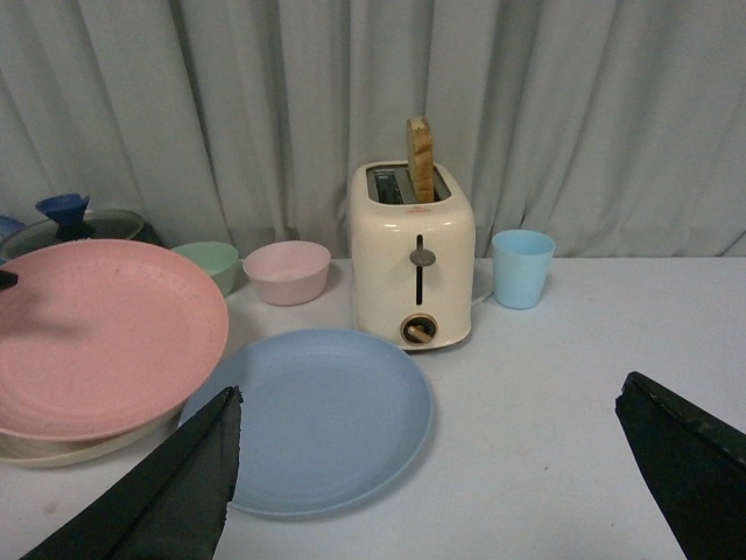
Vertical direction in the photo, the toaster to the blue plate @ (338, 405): down.
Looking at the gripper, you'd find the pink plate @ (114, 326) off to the left in this shot.
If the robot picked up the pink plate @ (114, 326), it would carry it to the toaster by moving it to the right in the frame.
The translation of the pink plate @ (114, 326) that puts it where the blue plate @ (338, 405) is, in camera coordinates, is 22.1 cm to the right, 7.6 cm down and 0.6 cm back.
